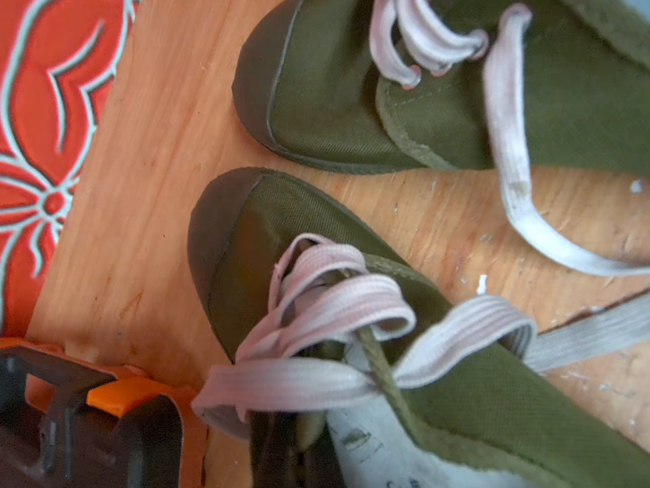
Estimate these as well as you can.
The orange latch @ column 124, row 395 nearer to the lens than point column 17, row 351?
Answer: Yes
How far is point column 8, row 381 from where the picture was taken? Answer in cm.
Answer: Depth: 23 centimetres.
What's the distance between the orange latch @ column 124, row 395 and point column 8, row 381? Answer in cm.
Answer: Best guess: 14 centimetres.
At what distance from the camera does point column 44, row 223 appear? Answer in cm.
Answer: That's 30 centimetres.
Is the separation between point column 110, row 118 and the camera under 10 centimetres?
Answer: No
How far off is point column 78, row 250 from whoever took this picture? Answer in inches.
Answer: Estimated at 11 inches.
